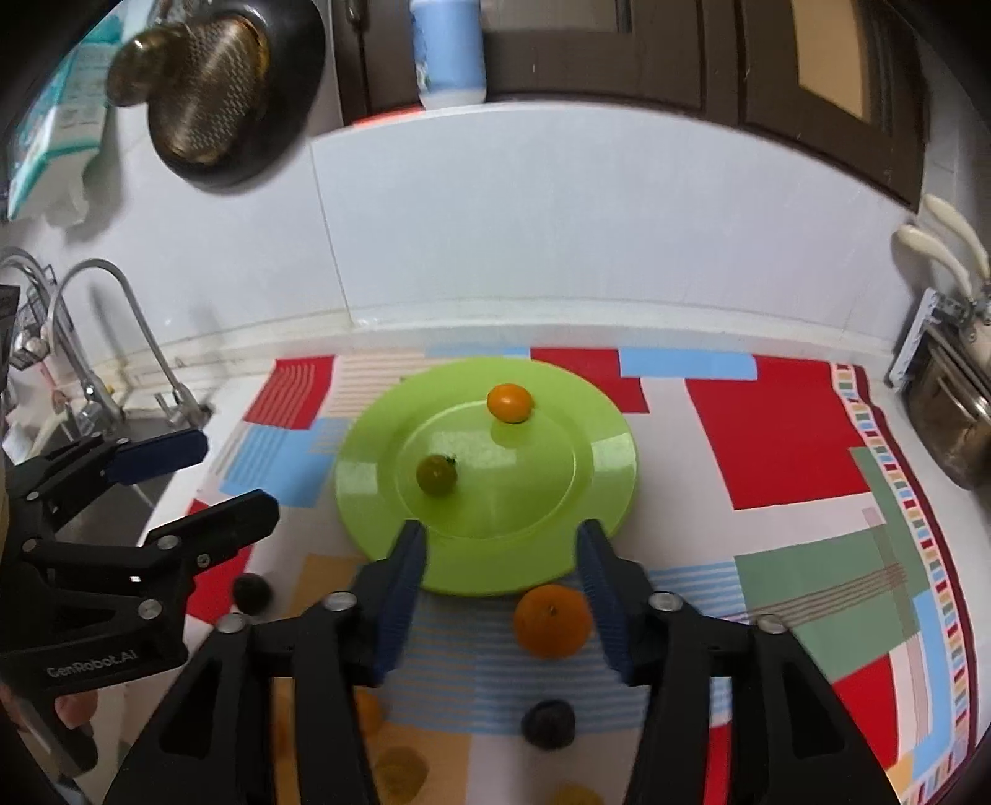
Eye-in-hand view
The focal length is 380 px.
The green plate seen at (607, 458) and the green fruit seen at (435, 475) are 12.0cm apart.
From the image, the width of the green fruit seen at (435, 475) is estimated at 2.8cm.
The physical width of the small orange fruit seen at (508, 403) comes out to 3.8cm.
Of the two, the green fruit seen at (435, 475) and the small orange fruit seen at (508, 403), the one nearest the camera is the green fruit.
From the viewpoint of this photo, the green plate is 26.0cm away.
